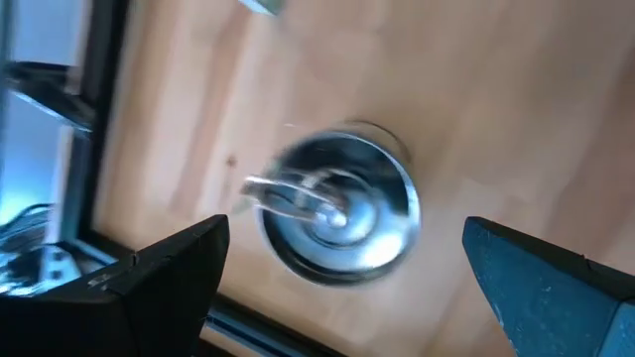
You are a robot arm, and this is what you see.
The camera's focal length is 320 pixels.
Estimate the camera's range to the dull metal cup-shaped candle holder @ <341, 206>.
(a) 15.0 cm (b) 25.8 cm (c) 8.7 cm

(a) 15.0 cm

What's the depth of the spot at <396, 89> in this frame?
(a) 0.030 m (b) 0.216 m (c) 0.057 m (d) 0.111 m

(b) 0.216 m

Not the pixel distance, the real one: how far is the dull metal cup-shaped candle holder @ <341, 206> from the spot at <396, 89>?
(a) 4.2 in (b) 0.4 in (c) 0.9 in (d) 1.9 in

(a) 4.2 in

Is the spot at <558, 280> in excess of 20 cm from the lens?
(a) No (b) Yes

(a) No

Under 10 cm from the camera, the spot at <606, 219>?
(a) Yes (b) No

(b) No

